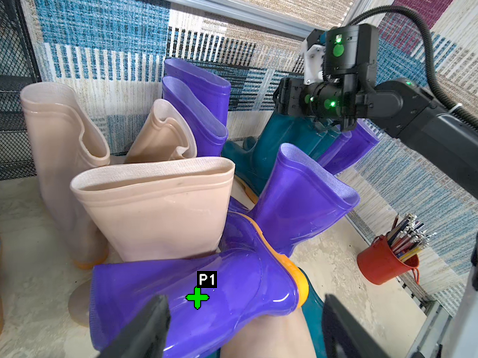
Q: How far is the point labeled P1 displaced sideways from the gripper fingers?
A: 5.1 cm to the left.
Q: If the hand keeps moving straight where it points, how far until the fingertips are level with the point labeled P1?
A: About 9.3 cm.
